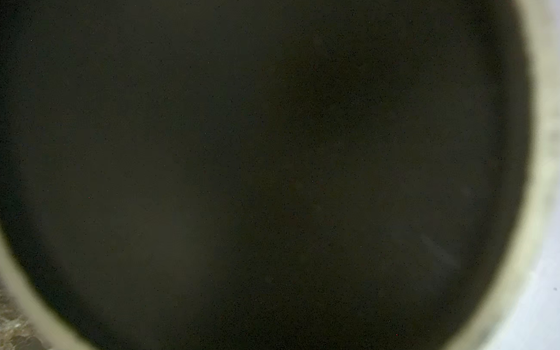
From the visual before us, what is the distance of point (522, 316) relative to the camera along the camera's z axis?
13.0cm

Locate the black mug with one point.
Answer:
[249, 145]

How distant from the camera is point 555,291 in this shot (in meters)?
0.125

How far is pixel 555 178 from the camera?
11.4 cm

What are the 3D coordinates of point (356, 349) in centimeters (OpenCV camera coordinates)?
(1.0, 2.0, 3.7)

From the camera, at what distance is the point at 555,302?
0.413 feet

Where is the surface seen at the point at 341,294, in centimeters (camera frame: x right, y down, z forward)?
(0.8, 1.4, 3.8)

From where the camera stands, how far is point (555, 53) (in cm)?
10.6

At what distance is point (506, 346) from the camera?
0.134m

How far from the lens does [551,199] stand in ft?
0.384

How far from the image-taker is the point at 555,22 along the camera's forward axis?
103 mm
